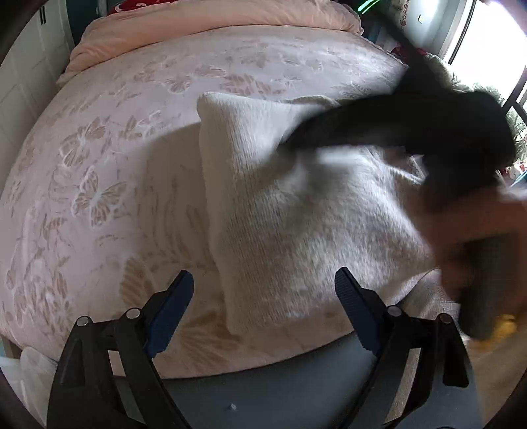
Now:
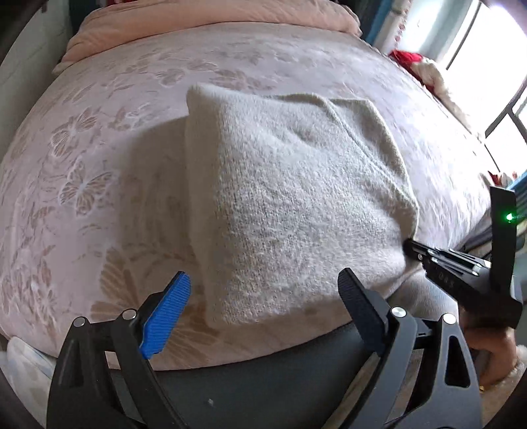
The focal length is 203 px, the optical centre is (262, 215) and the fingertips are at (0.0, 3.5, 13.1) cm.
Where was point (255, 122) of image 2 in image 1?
[266, 128]
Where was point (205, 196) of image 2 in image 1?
[221, 204]
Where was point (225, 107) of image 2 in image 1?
[234, 115]
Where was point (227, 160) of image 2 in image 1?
[240, 168]
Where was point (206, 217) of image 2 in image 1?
[223, 224]
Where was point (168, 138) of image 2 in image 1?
[182, 146]
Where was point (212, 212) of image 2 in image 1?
[228, 219]
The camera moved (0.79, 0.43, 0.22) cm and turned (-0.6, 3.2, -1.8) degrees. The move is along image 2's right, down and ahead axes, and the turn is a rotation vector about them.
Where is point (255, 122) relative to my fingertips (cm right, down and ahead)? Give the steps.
Match in image 1: (266, 128)
Lens distortion: small
Corrected for the turn = (266, 128) rotated by (0.6, -3.2, 1.8) degrees = (257, 125)
Disparity in y = 125 - 122 = 3 px, too small to triangulate
Depth ≈ 17.2 cm
Right of the camera ≈ -0.6 cm
Down from the camera ≈ -8.4 cm
From the fingertips = (right, down, depth) - fingertips = (-0.6, -8.4, 17.2) - (0.0, 3.5, 13.1) = (-0.6, -11.9, 4.1) cm
Between the fingers? no
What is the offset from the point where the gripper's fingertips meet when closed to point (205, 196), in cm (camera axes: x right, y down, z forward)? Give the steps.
Match in image 1: (221, 204)
Lens distortion: small
Corrected for the turn = (221, 204) rotated by (0.6, -3.2, 1.8) degrees = (209, 200)
Disparity in x = 209 - 205 = 4 px, too small to triangulate
Depth ≈ 14.6 cm
Right of the camera = (x - centre x) * depth / focal length = (205 - 262) * 14.6 / 203 = -4.1 cm
Down from the camera = (y - centre y) * depth / focal length = (196 - 215) * 14.6 / 203 = -1.4 cm
From the fingertips = (right, down, depth) - fingertips = (-4.1, -1.4, 14.6) - (0.0, 3.5, 13.1) = (-4.1, -4.9, 1.5) cm
Between the fingers? no
